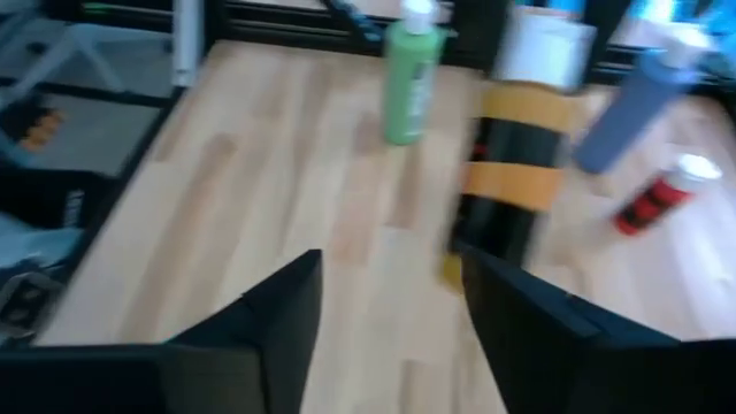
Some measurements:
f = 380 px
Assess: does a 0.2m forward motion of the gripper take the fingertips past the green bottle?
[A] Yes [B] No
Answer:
B
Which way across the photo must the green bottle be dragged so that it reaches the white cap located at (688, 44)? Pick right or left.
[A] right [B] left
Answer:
A
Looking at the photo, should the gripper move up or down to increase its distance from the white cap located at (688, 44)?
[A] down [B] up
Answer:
A
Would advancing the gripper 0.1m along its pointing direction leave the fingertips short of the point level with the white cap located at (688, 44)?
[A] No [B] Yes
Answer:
B
